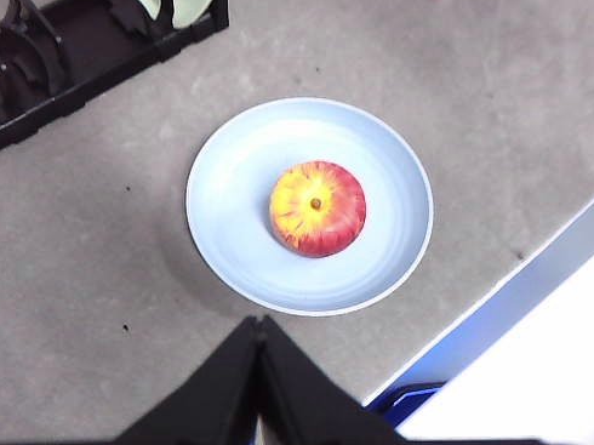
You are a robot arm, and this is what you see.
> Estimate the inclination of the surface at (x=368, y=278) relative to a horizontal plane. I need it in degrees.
21
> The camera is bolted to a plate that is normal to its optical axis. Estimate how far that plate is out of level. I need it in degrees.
26
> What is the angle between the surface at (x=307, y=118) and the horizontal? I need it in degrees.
27
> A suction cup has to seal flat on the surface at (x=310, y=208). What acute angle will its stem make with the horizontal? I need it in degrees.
65
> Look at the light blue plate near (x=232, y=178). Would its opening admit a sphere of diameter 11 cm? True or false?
True
